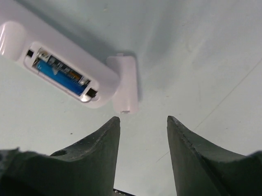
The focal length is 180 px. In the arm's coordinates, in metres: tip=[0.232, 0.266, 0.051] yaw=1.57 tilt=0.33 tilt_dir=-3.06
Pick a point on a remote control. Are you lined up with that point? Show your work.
Remote control: pixel (51, 48)
Spot straight below the gripper: (144, 95)
Gap right in the image ~ -0.072 m
Gap up in the image ~ 0.055 m
Image right, in the arm's axes = (cos(yaw), sin(yaw)) = (cos(1.57), sin(1.57)) = (0.001, 1.000)
Image up, in the arm's axes = (-sin(yaw), cos(yaw)) = (-1.000, 0.001)
Move = gap right * image right + gap up * image up = -0.072 * (0.001, 1.000) + 0.055 * (-1.000, 0.001) = (-0.055, -0.072) m
New position = tip + move = (0.232, 0.266) + (-0.055, -0.072) = (0.177, 0.194) m
Distance to move = sqrt((-0.055)**2 + (-0.072)**2) = 0.091 m
Lined up (within 0.02 m)? 0.091 >= 0.02, so no
